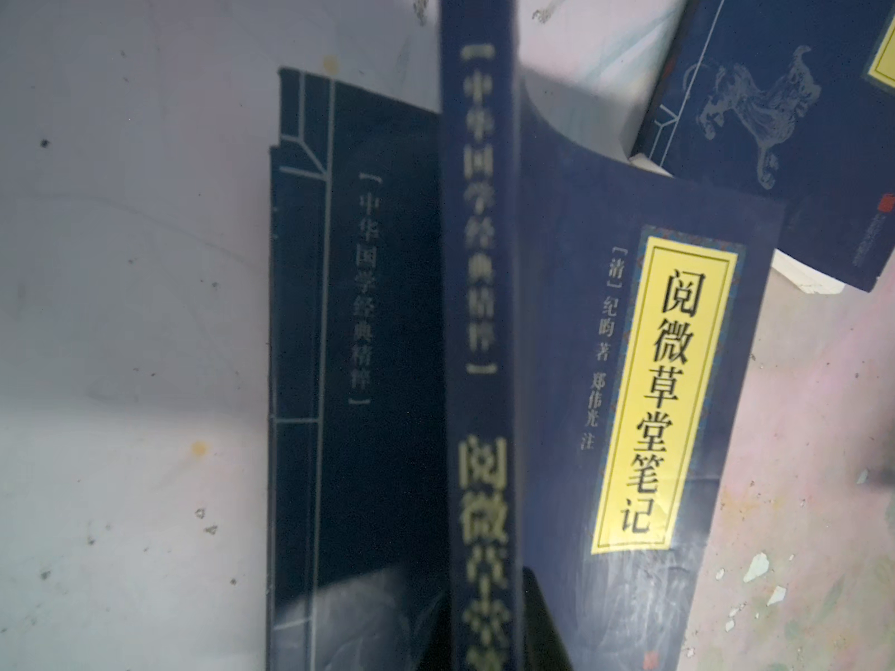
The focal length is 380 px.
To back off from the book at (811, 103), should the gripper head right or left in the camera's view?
left
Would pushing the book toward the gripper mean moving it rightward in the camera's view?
no
